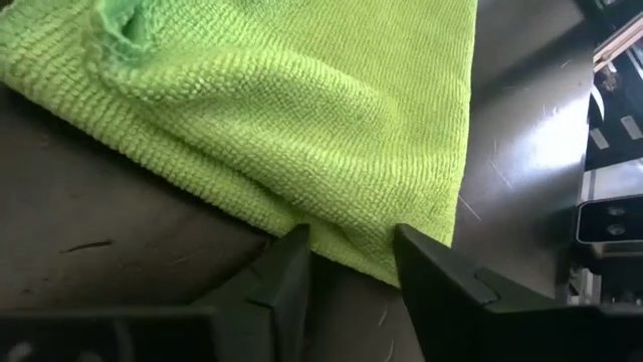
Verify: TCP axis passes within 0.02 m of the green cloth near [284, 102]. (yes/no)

No

